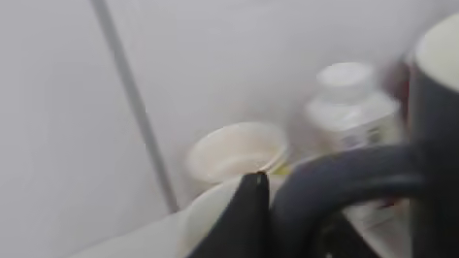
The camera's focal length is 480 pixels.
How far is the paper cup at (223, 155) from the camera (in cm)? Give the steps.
Actual size: about 7.6 cm
Edges: (186, 163), (287, 144)
Size in pixels = sqrt((287 - 186)^2 + (163 - 144)^2) = 103 px
Depth = focal length * actual size / size in pixels = 480 * 7.6 / 103 = 35.4 cm
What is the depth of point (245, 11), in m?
0.405
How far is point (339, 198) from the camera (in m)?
0.092
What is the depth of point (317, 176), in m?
0.095
